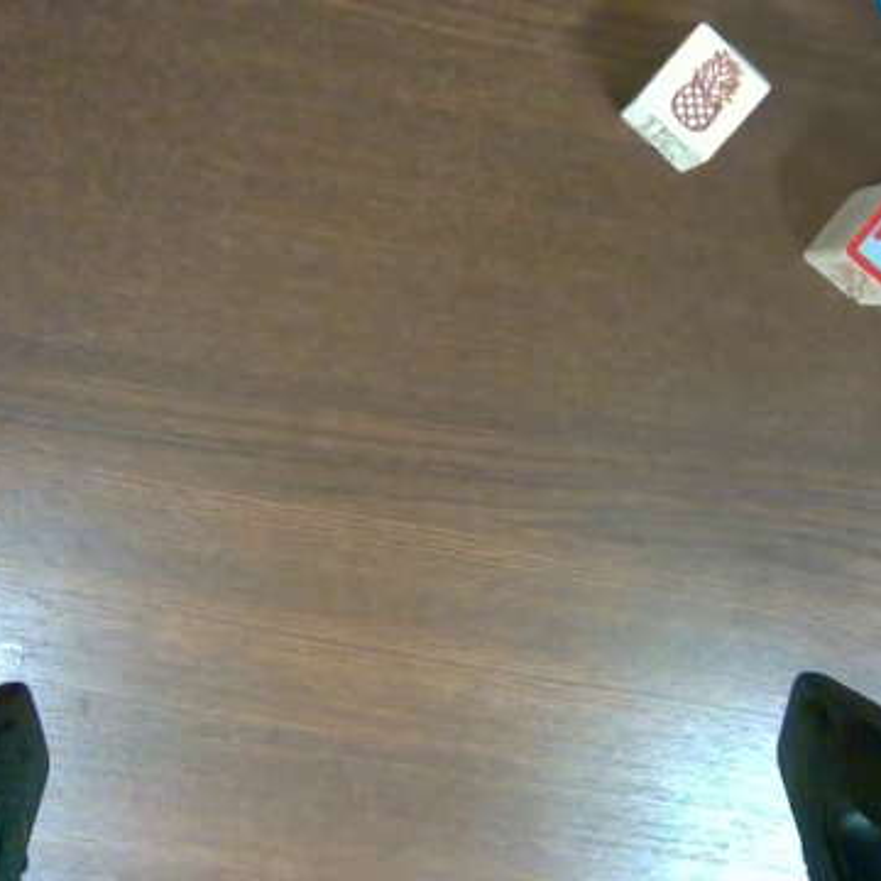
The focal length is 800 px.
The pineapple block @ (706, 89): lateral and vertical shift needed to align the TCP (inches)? 3.6 right; 2.5 up
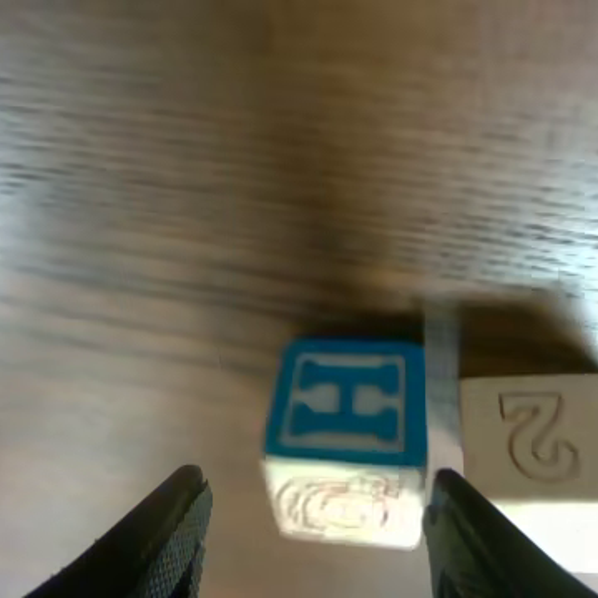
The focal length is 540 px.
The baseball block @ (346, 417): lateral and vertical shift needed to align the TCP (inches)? 0.2 right; 0.3 up
